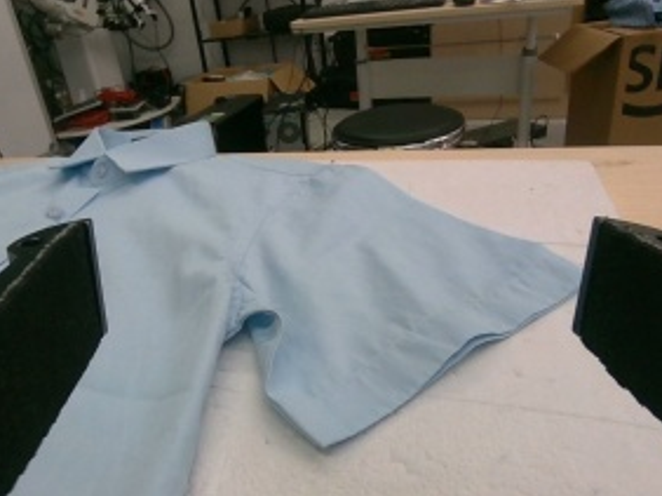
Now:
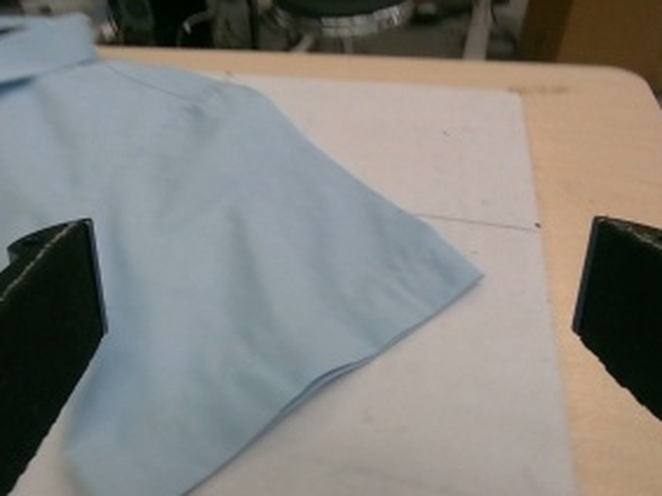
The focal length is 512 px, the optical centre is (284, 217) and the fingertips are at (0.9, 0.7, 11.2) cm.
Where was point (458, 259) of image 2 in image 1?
[569, 265]
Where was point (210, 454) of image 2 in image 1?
[388, 398]
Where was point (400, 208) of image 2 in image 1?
[507, 235]
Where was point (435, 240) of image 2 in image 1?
[546, 253]
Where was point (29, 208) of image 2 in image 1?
[190, 247]
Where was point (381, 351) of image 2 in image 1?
[518, 329]
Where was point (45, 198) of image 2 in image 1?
[201, 241]
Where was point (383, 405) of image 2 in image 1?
[529, 365]
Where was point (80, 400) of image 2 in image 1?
[270, 365]
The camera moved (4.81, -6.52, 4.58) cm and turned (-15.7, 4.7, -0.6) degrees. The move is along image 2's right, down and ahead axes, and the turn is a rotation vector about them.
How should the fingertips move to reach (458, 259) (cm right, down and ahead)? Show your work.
Match in image 1: (569, 265)
Lens distortion: small
With the camera's turn undone = (569, 265) rotated by (15.7, -4.7, 0.6) degrees = (519, 127)
Shift in y = 127 - 259 = -132 px
Pixels from centre = 127 - 217 = -90 px
Depth = (focal length × move down - pixels from centre × move ahead) / shift = (512 × (-6.52) - (-90) × 4.58) / (-132) = (-3338.24 - (-412.2)) / (-132) = -2926.04 / (-132) = 22.2 cm
Right of the camera = (x - centre x) × depth / focal length = (458 - 284) × 22.2 / 512 = 7.5 cm
Down from the camera = (y - centre y) × depth / focal length = (259 - 217) × 22.2 / 512 = 1.8 cm
From the fingertips = (right, down, depth) - fingertips = (7.5, 1.8, 22.2) - (0.9, 0.7, 11.2) = (6.6, 1.1, 11.0) cm
Between the fingers? no
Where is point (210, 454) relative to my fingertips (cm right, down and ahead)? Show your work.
Match in image 1: (388, 398)
Lens distortion: small
With the camera's turn undone = (388, 398) rotated by (15.7, -4.7, 0.6) degrees = (339, 250)
Shift in y = 250 - 454 = -204 px
Pixels from centre = 250 - 217 = 33 px
Depth = (focal length × move down - pixels from centre × move ahead) / shift = (512 × (-6.52) - 33 × 4.58) / (-204) = (-3338.24 - 151.14) / (-204) = -3489.38 / (-204) = 17.1 cm
Right of the camera = (x - centre x) × depth / focal length = (210 - 284) × 17.1 / 512 = -2.5 cm
Down from the camera = (y - centre y) × depth / focal length = (454 - 217) × 17.1 / 512 = 7.9 cm
From the fingertips = (right, down, depth) - fingertips = (-2.5, 7.9, 17.1) - (0.9, 0.7, 11.2) = (-3.4, 7.2, 5.9) cm
Between the fingers? no
